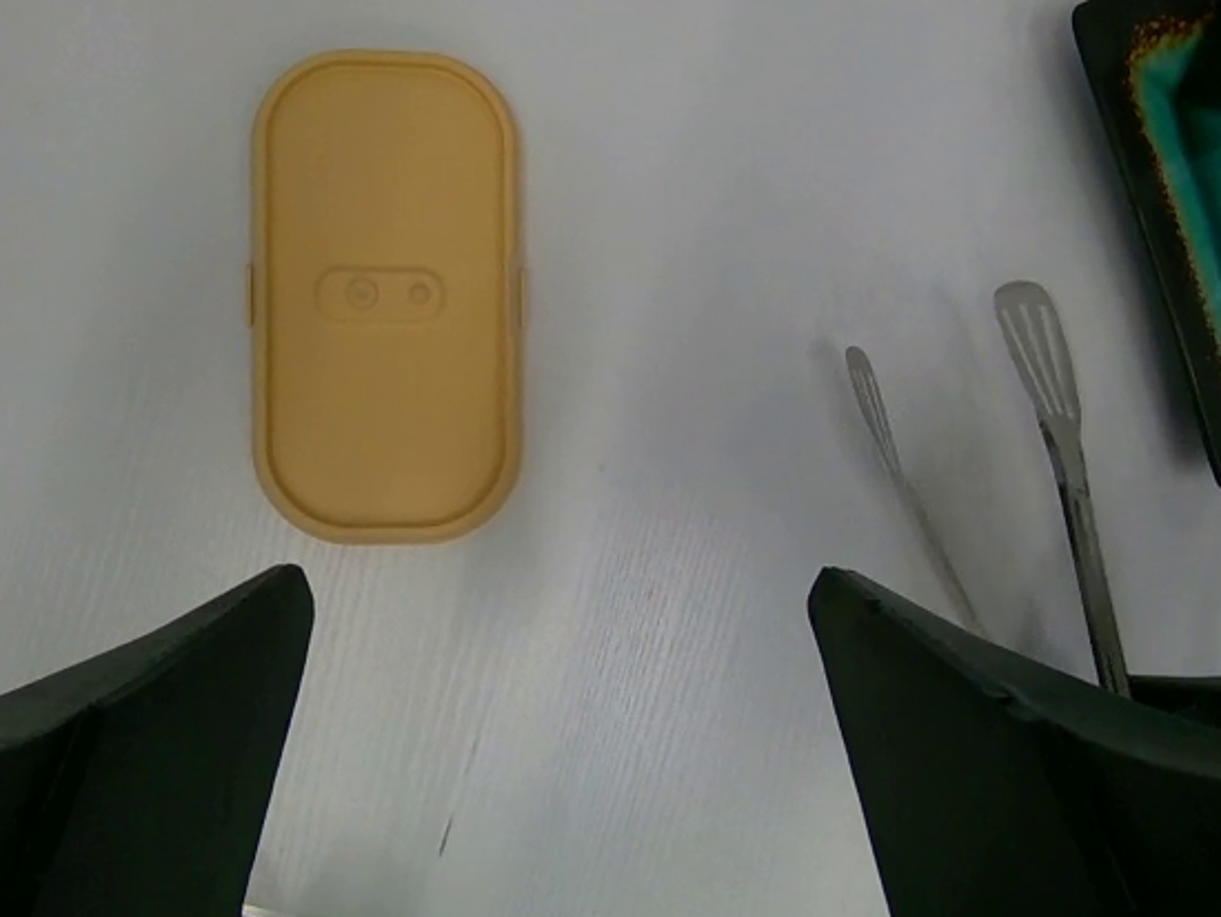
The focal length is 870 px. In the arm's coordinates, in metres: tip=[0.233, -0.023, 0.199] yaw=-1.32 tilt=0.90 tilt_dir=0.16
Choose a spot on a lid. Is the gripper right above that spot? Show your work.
Lid: pixel (385, 276)
Spot straight below the gripper: (519, 544)
Error right in the picture ≈ -0.052 m
Error up in the picture ≈ 0.101 m
Picture right, in the arm's axes = (cos(yaw), sin(yaw)) = (cos(-1.32), sin(-1.32)) = (0.248, -0.969)
Picture up, in the arm's axes = (-sin(yaw), cos(yaw)) = (0.969, 0.248)
Move = error right × picture right + error up × picture up = -0.052 × (0.248, -0.969) + 0.101 × (0.969, 0.248) = (0.085, 0.075) m
Target = tip + move = (0.233, -0.023) + (0.085, 0.075) = (0.318, 0.052) m
Length of the move = √(0.085² + 0.075²) = 0.113 m
Lined up (within 0.02 m)? 0.113 ≥ 0.02, so no
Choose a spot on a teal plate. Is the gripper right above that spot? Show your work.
Teal plate: pixel (1199, 152)
Spot straight below the gripper: (519, 544)
Error right in the picture ≈ 0.277 m
Error up in the picture ≈ 0.163 m
Picture right, in the arm's axes = (cos(yaw), sin(yaw)) = (cos(-1.32), sin(-1.32)) = (0.248, -0.969)
Picture up, in the arm's axes = (-sin(yaw), cos(yaw)) = (0.969, 0.248)
Move = error right × picture right + error up × picture up = 0.277 × (0.248, -0.969) + 0.163 × (0.969, 0.248) = (0.227, -0.228) m
Target = tip + move = (0.233, -0.023) + (0.227, -0.228) = (0.460, -0.251) m
Length of the move = √(0.227² + (-0.228)²) = 0.322 m
Lined up (within 0.02 m)? 0.322 ≥ 0.02, so no
